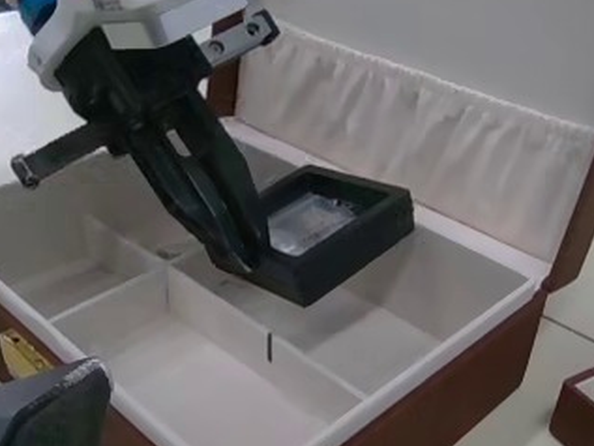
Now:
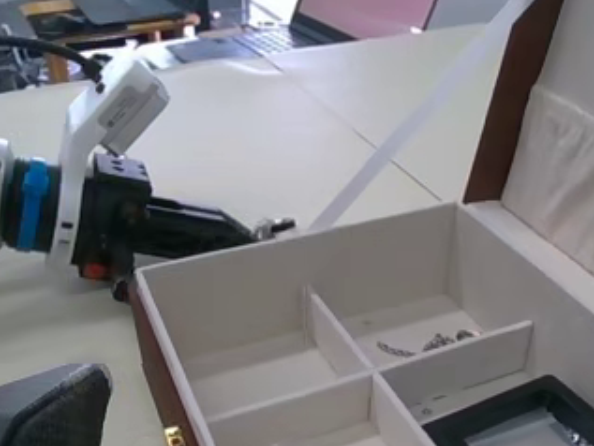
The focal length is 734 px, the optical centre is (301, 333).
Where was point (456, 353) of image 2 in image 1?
hidden
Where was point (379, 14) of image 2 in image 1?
out of view
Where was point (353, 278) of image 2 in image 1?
[123, 199]
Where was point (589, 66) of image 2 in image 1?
out of view
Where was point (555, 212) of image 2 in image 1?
[282, 115]
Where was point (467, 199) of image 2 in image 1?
hidden
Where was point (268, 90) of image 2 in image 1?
out of view
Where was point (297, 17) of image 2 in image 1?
out of view
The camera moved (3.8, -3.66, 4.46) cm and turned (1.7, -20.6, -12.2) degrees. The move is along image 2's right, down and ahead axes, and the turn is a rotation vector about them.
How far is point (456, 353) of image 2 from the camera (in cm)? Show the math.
Match in image 1: hidden, so can't triangulate
Depth ≈ 30.9 cm
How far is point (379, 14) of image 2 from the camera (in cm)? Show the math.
Match in image 1: out of view, so can't triangulate
Depth ≈ 108.8 cm
